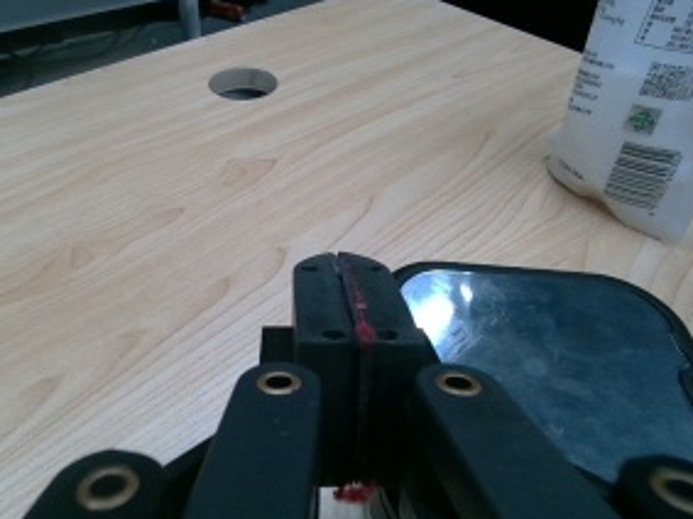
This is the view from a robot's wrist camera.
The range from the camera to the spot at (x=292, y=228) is 27.2 cm.
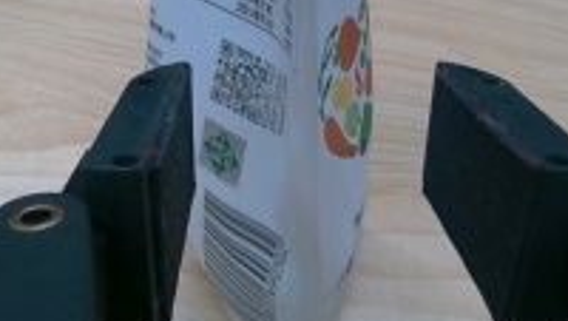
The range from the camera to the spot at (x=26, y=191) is 20.1 cm.
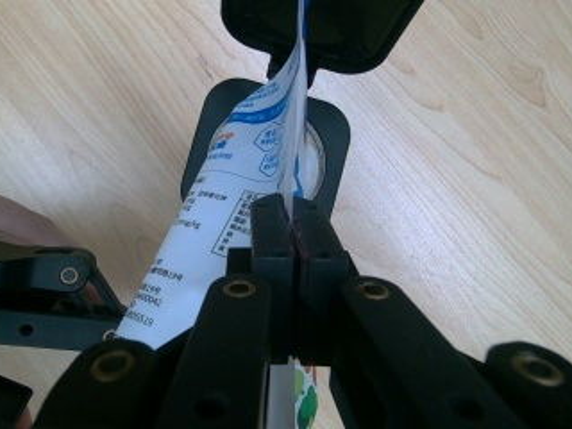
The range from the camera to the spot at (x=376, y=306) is 7.0 cm.
